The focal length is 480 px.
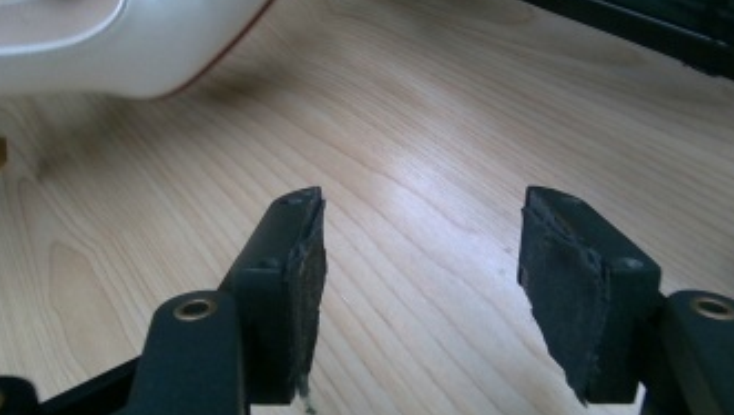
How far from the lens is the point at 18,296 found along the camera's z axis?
0.729 feet

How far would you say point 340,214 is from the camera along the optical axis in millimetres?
189

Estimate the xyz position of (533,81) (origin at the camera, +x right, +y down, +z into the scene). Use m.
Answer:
(0.067, -0.051, 0.190)

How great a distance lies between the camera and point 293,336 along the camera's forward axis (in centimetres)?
7.4

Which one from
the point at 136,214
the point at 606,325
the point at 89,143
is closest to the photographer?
the point at 606,325

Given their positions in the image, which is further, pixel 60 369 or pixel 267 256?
pixel 60 369

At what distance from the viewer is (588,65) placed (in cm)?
18.5

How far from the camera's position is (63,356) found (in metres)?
0.199

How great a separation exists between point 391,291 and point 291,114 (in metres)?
0.101

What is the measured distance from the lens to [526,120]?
0.598 feet

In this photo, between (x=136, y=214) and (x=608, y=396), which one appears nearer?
(x=608, y=396)

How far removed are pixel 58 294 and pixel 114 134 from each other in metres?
0.087

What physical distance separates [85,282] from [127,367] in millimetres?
169

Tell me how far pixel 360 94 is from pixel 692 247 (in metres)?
0.141

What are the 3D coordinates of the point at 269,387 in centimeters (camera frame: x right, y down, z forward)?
(-1.5, 2.8, 7.6)

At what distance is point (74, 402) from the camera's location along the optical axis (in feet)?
0.211

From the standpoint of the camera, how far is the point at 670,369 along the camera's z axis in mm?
63

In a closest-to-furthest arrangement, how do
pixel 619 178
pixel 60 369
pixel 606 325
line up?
1. pixel 606 325
2. pixel 619 178
3. pixel 60 369

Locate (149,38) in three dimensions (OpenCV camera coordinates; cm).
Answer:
(-7.4, -5.8, 16.6)

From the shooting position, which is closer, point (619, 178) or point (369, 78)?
point (619, 178)

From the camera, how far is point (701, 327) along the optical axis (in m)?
0.060

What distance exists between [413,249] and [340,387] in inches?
2.05
